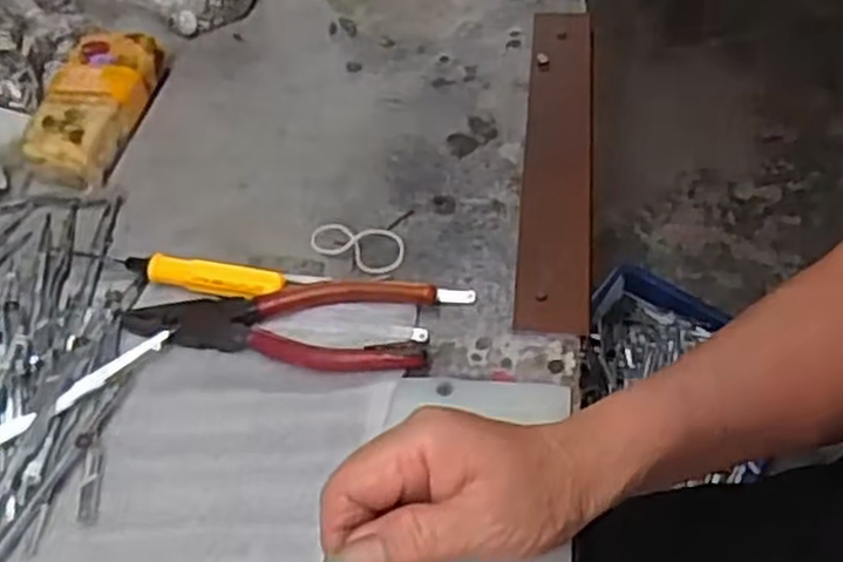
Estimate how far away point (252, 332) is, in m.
0.423
